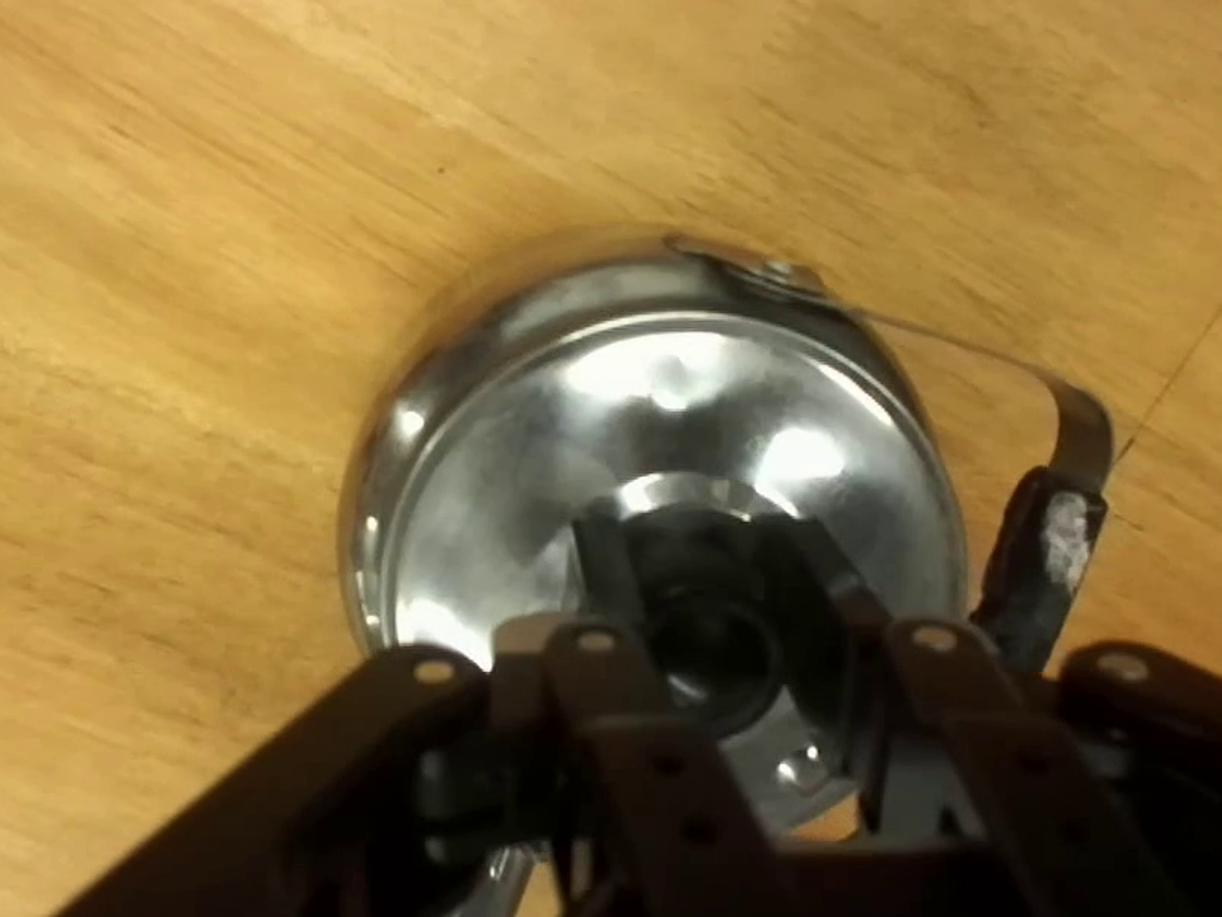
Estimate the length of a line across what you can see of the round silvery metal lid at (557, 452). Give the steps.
Actual span ≈ 9.2 cm
Edge pixels: (350, 474), (920, 414)
Span in the image = √((920 − 350)² + (474 − 414)²) = 573 px
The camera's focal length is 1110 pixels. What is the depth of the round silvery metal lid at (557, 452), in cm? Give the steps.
Depth = focal length × actual span ÷ span in the image = 1110 × 9.2 ÷ 573 = 17.8 cm
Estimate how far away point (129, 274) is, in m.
0.234
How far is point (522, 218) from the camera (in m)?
0.233
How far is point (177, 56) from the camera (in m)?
0.221
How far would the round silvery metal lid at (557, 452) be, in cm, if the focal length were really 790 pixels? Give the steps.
Depth = focal length × actual span ÷ span in the image = 790 × 9.2 ÷ 573 = 12.7 cm
